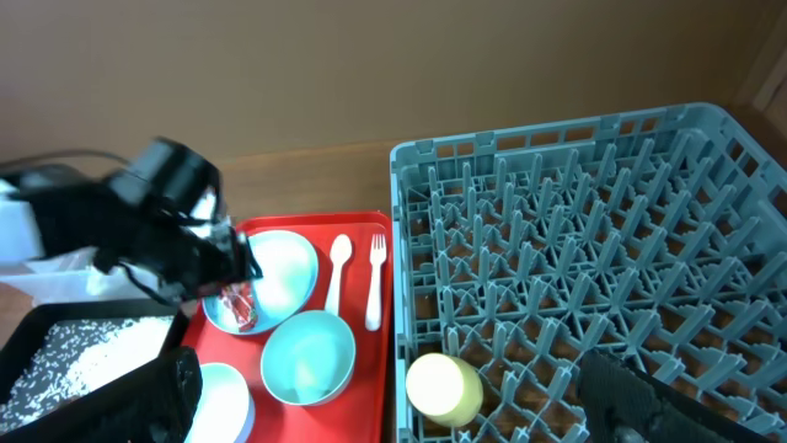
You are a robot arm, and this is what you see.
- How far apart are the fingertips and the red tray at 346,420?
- 43.1 centimetres.
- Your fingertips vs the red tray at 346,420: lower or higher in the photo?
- Higher.
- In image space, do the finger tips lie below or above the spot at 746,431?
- Above.
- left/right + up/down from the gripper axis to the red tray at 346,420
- Left 5.3 centimetres, then down 34.1 centimetres.
